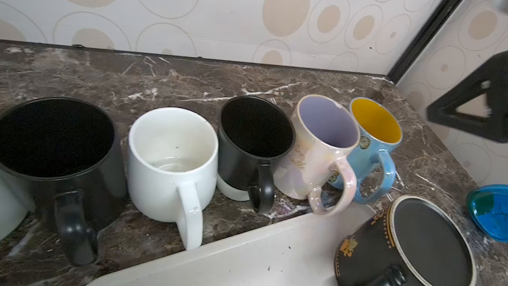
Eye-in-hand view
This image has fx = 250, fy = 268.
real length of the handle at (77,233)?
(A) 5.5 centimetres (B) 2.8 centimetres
A
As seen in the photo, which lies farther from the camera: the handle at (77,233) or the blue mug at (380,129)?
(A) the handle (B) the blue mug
B
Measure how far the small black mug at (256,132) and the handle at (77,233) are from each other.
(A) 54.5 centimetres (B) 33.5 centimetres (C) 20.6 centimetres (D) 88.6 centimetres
C
